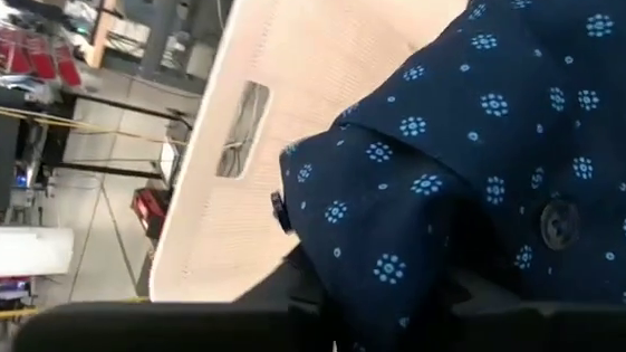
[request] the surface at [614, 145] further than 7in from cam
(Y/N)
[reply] N
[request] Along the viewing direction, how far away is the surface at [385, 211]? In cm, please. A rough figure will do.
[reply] 8
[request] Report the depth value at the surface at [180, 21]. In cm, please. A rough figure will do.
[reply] 253
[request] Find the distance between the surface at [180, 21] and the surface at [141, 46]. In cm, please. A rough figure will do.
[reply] 33
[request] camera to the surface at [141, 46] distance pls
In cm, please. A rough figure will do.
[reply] 241
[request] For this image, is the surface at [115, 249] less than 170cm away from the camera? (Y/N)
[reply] N
